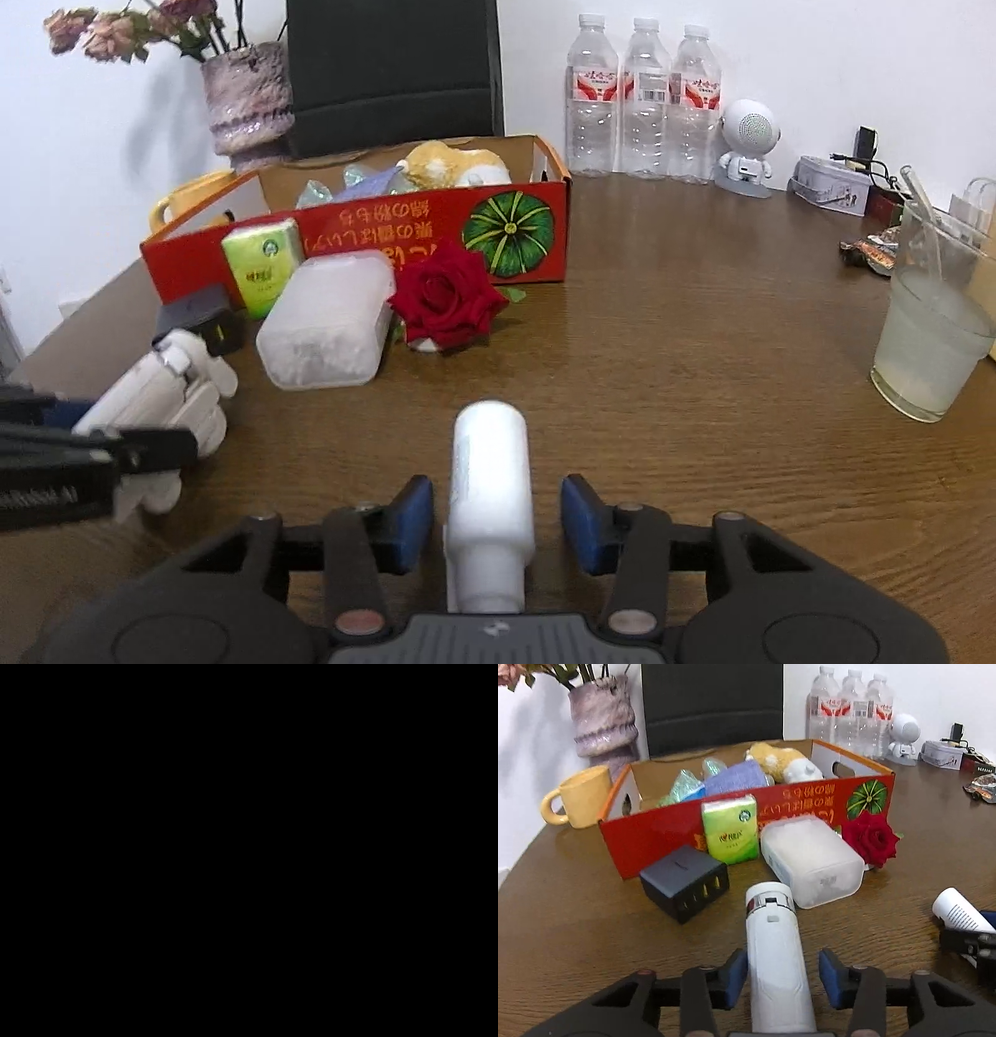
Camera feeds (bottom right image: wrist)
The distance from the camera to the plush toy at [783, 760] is 41.1 cm.
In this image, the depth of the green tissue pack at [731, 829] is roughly 25.0 cm.
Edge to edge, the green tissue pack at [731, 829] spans 4.9 cm.
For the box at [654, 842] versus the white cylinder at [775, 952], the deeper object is the box.
